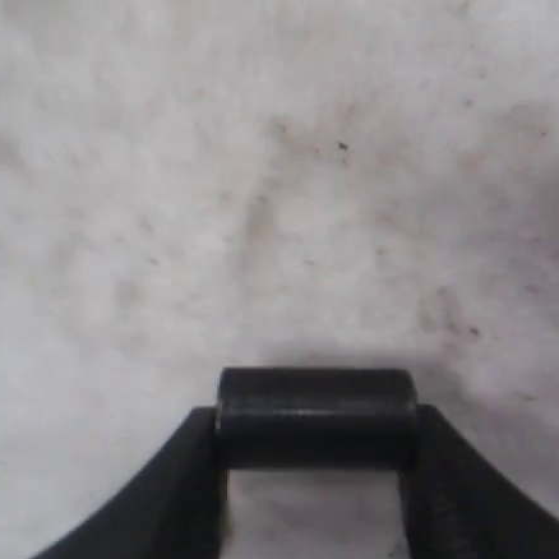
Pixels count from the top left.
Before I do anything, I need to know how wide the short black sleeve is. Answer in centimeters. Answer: roughly 1.7 centimeters
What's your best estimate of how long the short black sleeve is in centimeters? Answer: 3.4 centimeters or so.
